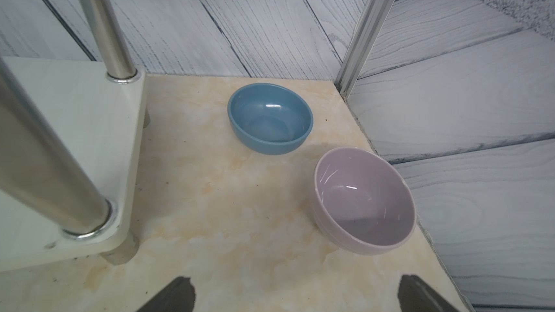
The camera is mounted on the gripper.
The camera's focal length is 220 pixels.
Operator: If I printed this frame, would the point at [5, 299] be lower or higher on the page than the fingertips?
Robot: lower
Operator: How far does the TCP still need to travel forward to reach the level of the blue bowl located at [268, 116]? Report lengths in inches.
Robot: about 10.2 inches
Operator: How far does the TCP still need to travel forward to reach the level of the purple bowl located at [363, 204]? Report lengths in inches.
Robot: about 5.8 inches
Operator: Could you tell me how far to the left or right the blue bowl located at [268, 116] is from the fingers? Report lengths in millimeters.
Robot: 47 millimeters to the left
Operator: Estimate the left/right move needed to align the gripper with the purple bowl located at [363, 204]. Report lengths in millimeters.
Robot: 78 millimeters to the right
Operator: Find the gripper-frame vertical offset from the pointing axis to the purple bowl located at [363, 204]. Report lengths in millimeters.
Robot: 80 millimeters down
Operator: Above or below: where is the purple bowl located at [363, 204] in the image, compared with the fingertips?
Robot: above
